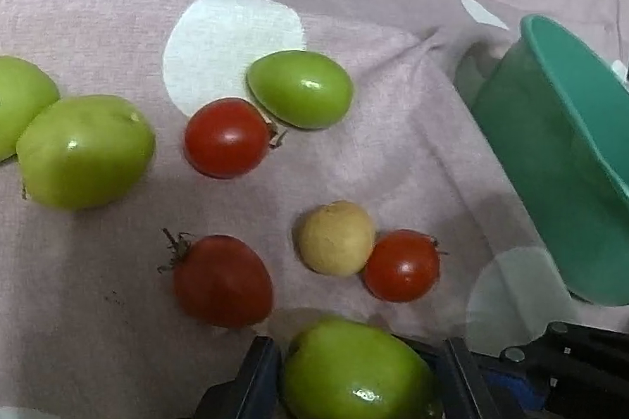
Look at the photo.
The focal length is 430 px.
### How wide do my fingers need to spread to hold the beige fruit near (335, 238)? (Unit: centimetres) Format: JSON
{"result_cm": 2.9}

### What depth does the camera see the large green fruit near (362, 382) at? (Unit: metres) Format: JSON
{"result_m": 0.107}

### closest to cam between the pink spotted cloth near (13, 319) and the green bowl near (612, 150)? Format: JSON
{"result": "pink spotted cloth"}

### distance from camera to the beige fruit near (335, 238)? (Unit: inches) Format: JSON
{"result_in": 5.7}

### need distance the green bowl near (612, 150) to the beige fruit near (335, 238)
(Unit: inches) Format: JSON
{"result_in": 11.6}

